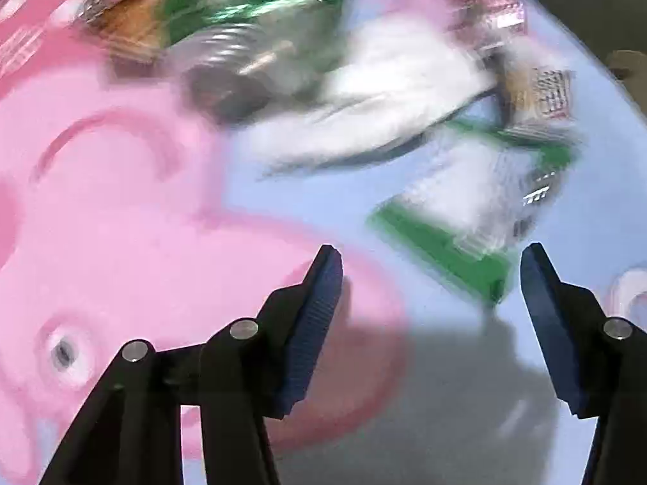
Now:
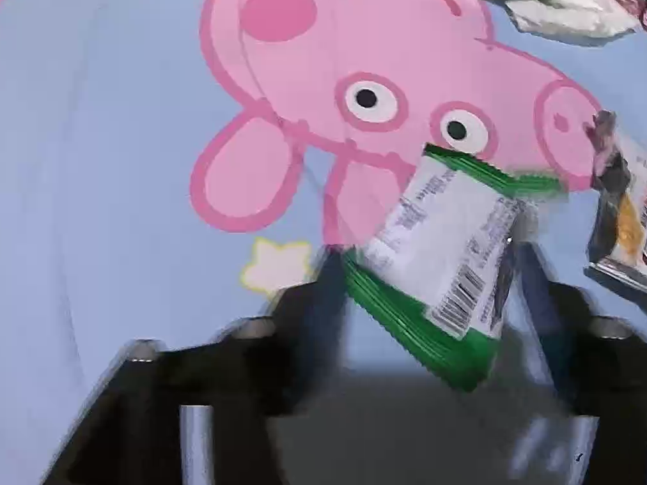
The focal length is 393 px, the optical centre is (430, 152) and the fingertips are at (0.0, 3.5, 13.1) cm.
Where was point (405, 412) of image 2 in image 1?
out of view
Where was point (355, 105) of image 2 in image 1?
[57, 363]
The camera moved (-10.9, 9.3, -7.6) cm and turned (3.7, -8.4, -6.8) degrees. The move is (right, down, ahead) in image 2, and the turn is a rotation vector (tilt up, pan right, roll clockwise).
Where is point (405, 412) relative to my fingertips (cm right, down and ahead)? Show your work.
In image 1: out of view, so can't triangulate
Estimated depth ≈ 11.6 cm
Right of the camera ≈ -0.9 cm
Down from the camera ≈ 9.2 cm
Offset = (right, down, depth) - fingertips = (-0.9, 9.2, 11.6) - (0.0, 3.5, 13.1) = (-0.9, 5.7, -1.5) cm
Would the fingertips close on that exact spot? no
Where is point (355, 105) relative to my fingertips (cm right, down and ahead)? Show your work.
In image 1: (57, 363)
Lens distortion: too large to triangulate
Estimated depth ≈ 17.4 cm
Right of the camera = (x - centre x) * depth / focal length = (355 - 430) * 17.4 / 393 = -3.3 cm
Down from the camera = (y - centre y) * depth / focal length = (105 - 152) * 17.4 / 393 = -2.1 cm
Offset = (right, down, depth) - fingertips = (-3.3, -2.1, 17.4) - (0.0, 3.5, 13.1) = (-3.3, -5.6, 4.3) cm
Would the fingertips close on that exact spot? no
